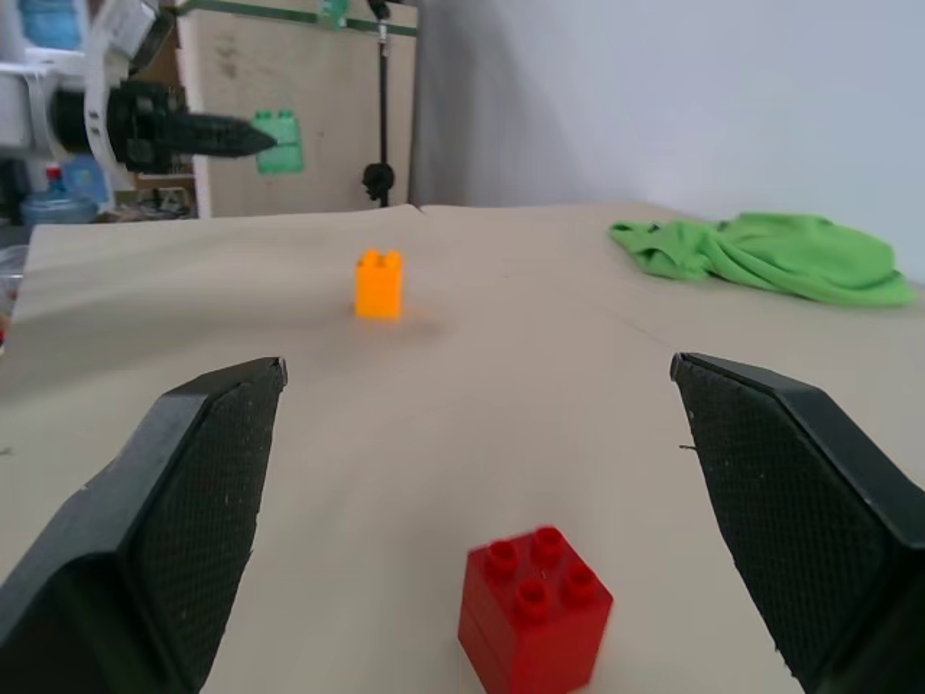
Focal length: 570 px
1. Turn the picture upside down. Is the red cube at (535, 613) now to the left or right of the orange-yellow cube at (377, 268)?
Left
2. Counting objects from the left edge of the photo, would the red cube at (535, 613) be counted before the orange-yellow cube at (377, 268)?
No
